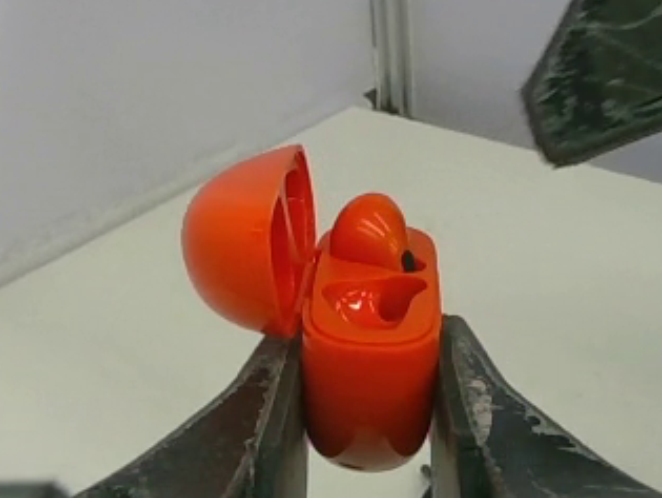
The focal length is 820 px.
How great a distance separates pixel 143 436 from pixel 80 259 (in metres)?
0.239

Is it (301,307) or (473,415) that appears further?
(301,307)

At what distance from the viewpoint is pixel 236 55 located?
81.8cm

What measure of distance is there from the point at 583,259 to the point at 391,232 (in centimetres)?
54.6

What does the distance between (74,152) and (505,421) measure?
0.673m

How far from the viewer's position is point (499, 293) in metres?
0.619

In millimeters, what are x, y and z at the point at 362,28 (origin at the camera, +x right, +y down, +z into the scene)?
(37, -255, 943)

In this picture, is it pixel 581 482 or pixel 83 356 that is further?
pixel 83 356

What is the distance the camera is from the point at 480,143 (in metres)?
0.845

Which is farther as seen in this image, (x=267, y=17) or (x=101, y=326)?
(x=267, y=17)

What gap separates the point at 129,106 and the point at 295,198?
25.46 inches

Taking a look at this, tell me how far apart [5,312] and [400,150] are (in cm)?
40.9

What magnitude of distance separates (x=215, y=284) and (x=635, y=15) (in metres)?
0.070

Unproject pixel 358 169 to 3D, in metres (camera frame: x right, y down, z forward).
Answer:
(0.028, -0.080, 0.821)

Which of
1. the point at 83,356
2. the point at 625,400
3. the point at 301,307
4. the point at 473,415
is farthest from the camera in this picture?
the point at 83,356

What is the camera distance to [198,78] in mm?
790

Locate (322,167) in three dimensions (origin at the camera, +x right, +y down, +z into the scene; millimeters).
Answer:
(-7, -83, 832)

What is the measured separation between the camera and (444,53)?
92.5 cm

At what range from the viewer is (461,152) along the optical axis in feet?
2.737

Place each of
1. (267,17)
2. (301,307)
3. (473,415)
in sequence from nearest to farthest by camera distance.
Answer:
(473,415), (301,307), (267,17)

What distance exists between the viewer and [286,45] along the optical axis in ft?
2.834

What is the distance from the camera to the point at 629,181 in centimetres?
74.8

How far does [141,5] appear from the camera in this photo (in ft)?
2.359
